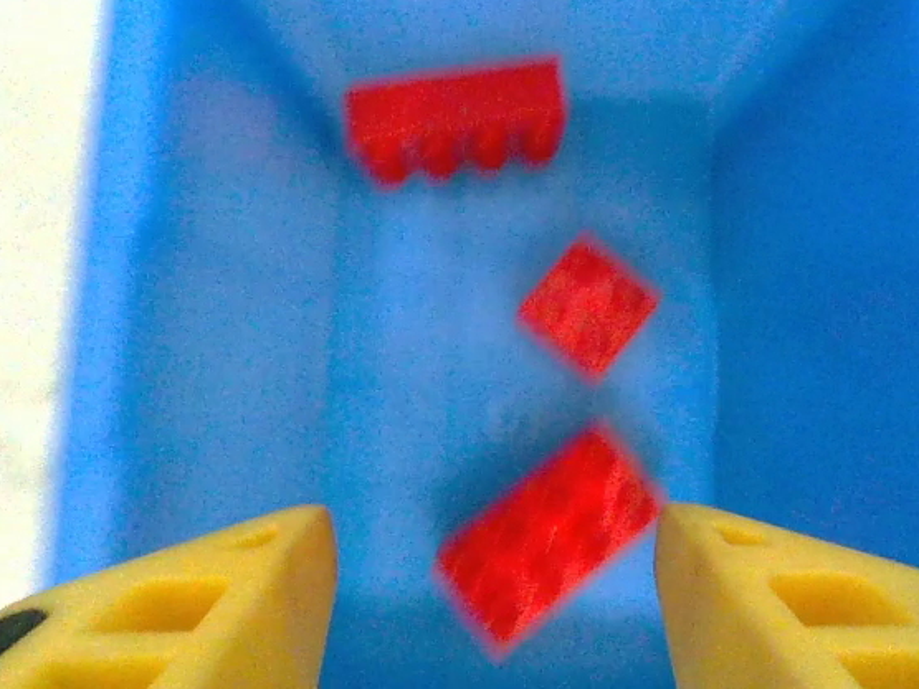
estimated width of the red lego at pixel (580, 508) ... 3cm
length (the red lego at pixel (580, 508)) ... 6cm
proximity winner the blue bin at pixel (797, 139) vs the red lego at pixel (580, 508) ... The blue bin
